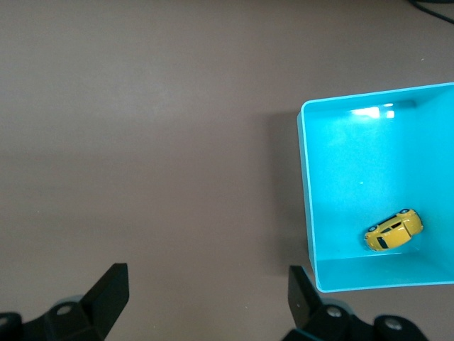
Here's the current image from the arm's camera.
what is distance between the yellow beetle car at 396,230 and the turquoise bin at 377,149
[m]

0.153 metres

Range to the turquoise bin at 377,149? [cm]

52.0 centimetres

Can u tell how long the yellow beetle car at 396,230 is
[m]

0.106 metres

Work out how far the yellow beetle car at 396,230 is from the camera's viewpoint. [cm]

49.9 centimetres

